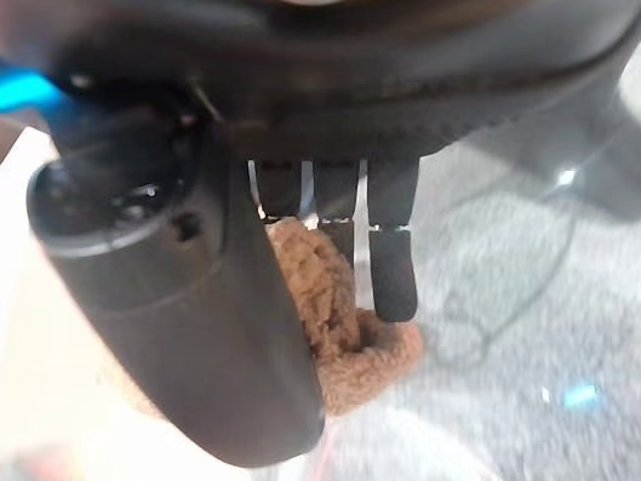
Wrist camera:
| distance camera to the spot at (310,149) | 66 millimeters |
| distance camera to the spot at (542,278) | 444 millimeters |
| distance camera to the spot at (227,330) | 59 millimeters |
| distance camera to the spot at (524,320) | 436 millimeters |
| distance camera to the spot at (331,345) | 97 millimeters |
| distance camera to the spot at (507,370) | 427 millimeters |
